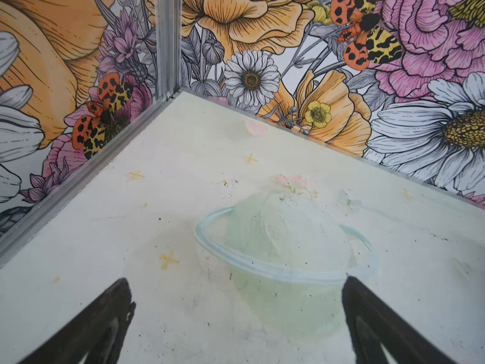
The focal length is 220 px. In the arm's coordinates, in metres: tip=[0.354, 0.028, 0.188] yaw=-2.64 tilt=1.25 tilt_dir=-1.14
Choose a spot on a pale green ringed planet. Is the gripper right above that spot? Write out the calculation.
Pale green ringed planet: at (284, 243)
Going straight down, the gripper lands at: (200, 351)
Gap right in the image ~ 0.106 m
Gap up in the image ~ 0.116 m
Image right, in the arm's axes = (cos(yaw), sin(yaw)) = (cos(-2.64), sin(-2.64)) = (-0.877, -0.481)
Image up, in the arm's axes = (-sin(yaw), cos(yaw)) = (0.481, -0.877)
Move = gap right * image right + gap up * image up = 0.106 * (-0.877, -0.481) + 0.116 * (0.481, -0.877) = (-0.037, -0.153) m
New position = tip + move = (0.354, 0.028) + (-0.037, -0.153) = (0.317, -0.125) m
Distance to move = sqrt((-0.037)**2 + (-0.153)**2) = 0.157 m
Lined up (within 0.02 m)? 0.157 >= 0.02, so no
